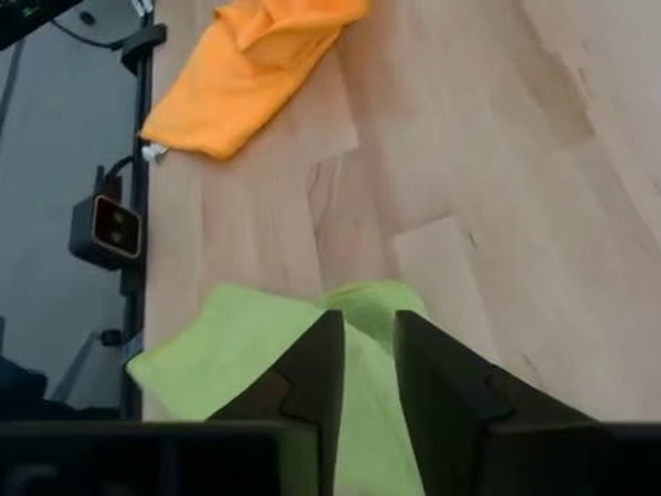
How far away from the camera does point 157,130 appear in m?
0.415

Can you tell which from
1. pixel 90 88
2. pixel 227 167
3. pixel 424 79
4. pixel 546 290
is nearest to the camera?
pixel 546 290

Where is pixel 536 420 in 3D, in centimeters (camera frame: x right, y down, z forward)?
(2.7, 2.3, 5.8)

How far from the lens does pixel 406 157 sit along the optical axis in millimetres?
309

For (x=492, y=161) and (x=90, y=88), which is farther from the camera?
(x=90, y=88)

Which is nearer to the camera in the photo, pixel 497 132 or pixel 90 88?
pixel 497 132

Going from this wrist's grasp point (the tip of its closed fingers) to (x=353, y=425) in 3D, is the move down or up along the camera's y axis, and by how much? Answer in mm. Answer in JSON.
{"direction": "down", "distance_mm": 71}

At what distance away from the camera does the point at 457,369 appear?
74 mm

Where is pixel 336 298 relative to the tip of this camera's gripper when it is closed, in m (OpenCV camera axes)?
(-0.007, 0.011, 0.155)

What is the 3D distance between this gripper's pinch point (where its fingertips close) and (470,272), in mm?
169

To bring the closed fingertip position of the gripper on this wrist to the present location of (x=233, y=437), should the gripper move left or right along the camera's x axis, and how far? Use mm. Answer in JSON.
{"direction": "left", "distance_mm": 18}

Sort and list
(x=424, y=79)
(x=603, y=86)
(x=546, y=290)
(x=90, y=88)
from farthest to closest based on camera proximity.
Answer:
1. (x=90, y=88)
2. (x=424, y=79)
3. (x=603, y=86)
4. (x=546, y=290)

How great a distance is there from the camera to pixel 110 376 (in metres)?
1.338

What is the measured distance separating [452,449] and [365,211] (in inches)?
9.42

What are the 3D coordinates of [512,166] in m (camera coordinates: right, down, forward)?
(0.113, -0.051, 0.277)

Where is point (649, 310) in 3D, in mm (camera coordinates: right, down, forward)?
(159, 31, 220)

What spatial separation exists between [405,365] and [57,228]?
1.980 m

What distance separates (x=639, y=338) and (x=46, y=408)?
1.048 m

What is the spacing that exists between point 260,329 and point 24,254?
75.35 inches

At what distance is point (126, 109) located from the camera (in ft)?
6.158

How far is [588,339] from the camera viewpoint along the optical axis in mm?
226

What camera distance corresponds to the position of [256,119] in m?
0.365

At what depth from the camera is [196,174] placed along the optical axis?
1.257 ft

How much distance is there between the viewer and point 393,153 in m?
0.314

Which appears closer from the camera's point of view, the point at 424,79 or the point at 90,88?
the point at 424,79

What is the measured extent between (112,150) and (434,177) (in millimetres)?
1808

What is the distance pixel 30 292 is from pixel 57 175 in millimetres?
535
